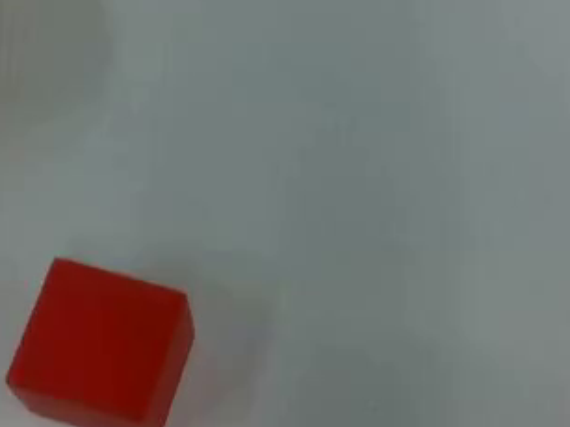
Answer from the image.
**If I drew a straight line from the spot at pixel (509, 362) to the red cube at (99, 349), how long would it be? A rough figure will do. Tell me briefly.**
~158mm

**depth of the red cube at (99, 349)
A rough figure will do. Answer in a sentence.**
Its depth is about 380mm.

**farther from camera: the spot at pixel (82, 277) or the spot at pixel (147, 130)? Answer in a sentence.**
The spot at pixel (147, 130), it's more distant.

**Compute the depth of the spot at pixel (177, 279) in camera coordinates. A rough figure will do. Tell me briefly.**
Close to 444mm.

